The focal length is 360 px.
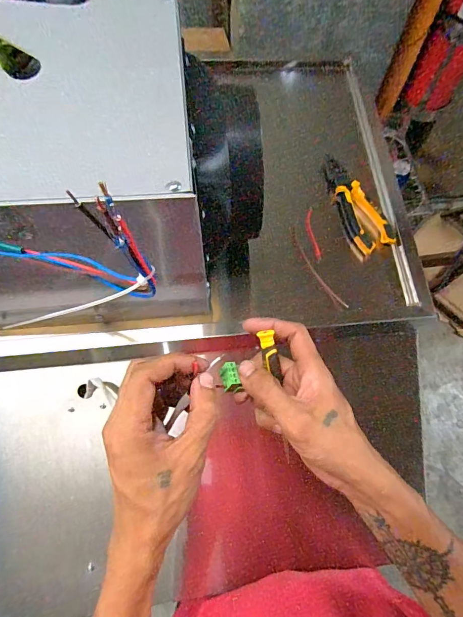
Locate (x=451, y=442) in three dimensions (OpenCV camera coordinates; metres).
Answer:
(0.939, 0.578, 1.432)

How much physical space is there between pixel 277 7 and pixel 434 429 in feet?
5.015

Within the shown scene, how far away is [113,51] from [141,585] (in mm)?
406

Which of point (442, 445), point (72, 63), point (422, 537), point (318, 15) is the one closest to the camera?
point (422, 537)

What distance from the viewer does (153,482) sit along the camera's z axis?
0.243 m

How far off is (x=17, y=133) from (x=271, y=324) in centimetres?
23.7

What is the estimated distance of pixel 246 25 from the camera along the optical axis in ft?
3.289

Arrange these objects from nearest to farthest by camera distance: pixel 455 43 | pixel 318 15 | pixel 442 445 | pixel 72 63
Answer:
pixel 72 63, pixel 318 15, pixel 455 43, pixel 442 445

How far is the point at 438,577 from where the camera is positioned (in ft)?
0.881

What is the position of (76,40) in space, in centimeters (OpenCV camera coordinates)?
(-12.2, -20.9, 32.8)

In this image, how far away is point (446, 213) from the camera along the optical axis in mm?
1893

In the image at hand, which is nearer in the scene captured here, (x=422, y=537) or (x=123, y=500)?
(x=123, y=500)

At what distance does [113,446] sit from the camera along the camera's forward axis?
246 millimetres

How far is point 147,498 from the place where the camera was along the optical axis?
241 millimetres

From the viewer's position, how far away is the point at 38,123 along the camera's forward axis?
29.5 cm

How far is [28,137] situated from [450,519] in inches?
69.13

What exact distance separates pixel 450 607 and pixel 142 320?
1.420 ft

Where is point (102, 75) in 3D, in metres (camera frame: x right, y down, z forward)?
(-0.098, -0.176, 0.313)

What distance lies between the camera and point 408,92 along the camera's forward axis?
129.4 centimetres

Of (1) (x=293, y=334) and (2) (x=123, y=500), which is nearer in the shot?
(2) (x=123, y=500)

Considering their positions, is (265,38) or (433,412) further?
(433,412)

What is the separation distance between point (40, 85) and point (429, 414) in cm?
166.4

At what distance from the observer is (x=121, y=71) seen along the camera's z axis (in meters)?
0.315
